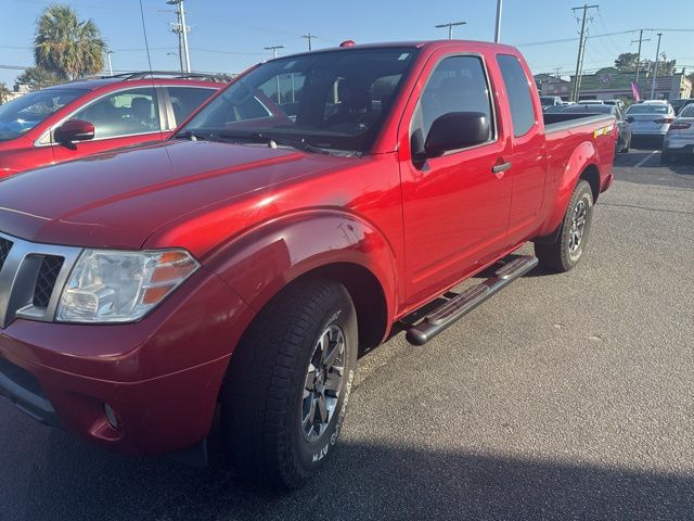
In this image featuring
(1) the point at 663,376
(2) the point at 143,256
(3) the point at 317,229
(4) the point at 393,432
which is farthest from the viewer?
(1) the point at 663,376

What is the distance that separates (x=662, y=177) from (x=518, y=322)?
9.27 m

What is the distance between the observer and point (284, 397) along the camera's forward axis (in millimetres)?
2100

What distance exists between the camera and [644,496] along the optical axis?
7.65ft

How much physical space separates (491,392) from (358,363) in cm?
84

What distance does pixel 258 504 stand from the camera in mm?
2328

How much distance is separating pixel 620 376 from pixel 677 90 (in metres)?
80.2

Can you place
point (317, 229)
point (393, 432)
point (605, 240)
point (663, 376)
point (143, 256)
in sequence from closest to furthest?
point (143, 256)
point (317, 229)
point (393, 432)
point (663, 376)
point (605, 240)

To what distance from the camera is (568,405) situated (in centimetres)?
302

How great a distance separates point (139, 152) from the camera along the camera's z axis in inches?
112

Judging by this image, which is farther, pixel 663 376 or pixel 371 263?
pixel 663 376

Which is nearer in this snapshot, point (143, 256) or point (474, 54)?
point (143, 256)

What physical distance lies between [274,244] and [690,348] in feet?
10.0

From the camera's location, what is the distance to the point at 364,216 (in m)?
2.47

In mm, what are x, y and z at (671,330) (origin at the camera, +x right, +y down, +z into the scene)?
(2311, 498, 3941)

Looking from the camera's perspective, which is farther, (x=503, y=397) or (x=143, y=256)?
(x=503, y=397)

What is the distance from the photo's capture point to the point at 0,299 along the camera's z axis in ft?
6.48

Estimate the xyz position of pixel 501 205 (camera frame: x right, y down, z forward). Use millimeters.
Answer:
(1000, -354, 3584)

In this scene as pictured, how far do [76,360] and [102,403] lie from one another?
21 cm

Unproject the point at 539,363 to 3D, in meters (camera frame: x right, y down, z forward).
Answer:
(1.21, 0.65, 3.49)

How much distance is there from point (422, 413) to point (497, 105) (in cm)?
200

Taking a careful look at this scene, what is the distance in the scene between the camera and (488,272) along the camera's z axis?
4.39 meters

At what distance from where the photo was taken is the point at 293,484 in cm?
231
